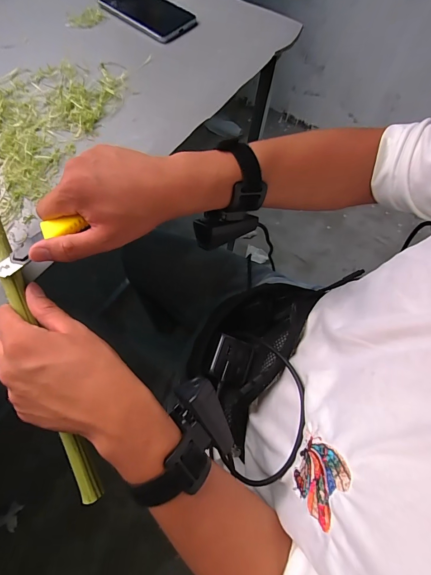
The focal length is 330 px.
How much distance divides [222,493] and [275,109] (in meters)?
1.696

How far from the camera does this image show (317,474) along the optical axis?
0.241 metres

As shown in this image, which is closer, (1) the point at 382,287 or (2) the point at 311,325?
(1) the point at 382,287

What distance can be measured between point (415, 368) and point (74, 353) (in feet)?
0.760

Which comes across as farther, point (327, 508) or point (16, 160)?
point (16, 160)

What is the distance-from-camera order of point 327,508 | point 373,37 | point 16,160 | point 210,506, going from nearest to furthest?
point 327,508 < point 210,506 < point 16,160 < point 373,37

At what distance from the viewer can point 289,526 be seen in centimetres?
27.5

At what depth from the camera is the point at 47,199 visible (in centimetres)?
26.9

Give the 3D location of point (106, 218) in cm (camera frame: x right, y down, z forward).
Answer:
(-9.4, -5.8, 26.8)

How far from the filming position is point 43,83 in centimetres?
42.2

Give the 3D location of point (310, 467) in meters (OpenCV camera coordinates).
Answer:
(0.071, 0.138, 0.255)

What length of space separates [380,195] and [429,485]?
280mm

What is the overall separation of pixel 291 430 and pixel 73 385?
206 mm

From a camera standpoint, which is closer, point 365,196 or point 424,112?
point 365,196

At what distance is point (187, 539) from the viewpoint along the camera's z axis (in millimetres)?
243

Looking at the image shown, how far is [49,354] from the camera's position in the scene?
0.226m

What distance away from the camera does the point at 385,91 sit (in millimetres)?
1357

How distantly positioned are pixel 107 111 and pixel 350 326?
37.7cm

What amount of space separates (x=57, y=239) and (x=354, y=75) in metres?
1.507

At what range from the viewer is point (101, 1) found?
1.646ft

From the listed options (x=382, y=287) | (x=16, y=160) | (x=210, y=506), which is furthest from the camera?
(x=16, y=160)

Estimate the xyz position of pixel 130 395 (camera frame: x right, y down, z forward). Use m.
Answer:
(-0.065, 0.081, 0.238)

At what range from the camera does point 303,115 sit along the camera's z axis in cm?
156.4
